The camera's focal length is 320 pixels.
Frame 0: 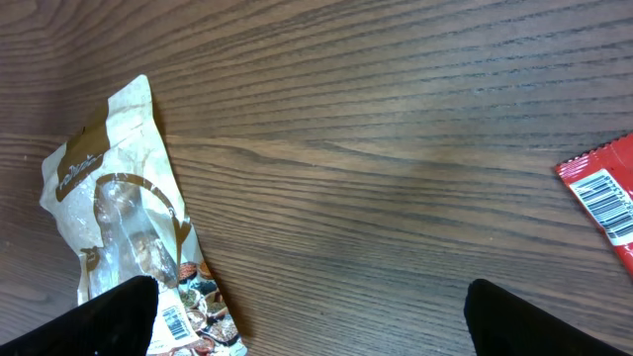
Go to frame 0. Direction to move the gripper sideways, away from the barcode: left.
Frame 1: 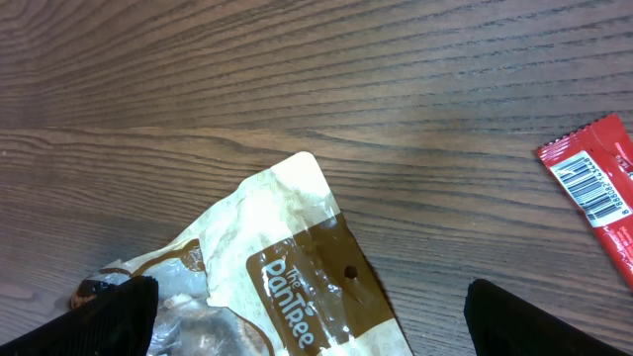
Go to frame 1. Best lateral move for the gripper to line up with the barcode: right.
